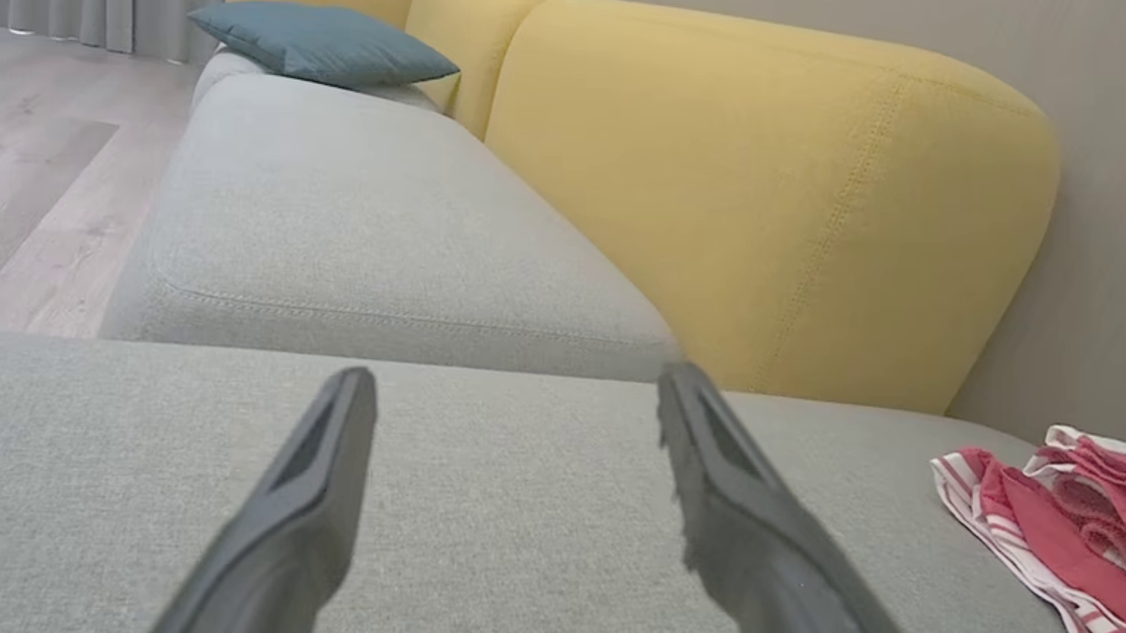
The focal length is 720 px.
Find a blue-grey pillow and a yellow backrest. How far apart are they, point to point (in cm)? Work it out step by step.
Blue-grey pillow: at (326, 44), depth ≈ 160.9 cm
Yellow backrest: at (802, 172), depth ≈ 70.9 cm
Offset in the image plane ≈ 85.0 cm
Depth offset = 160.9 - 70.9 = 90.0 cm
Straight-line distance = √(offset in the image plane² + depth offset²) = √(85.0² + 90.0²) = 123.8 cm
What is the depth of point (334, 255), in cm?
67.3
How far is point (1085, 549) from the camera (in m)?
0.399
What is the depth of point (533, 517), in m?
0.350
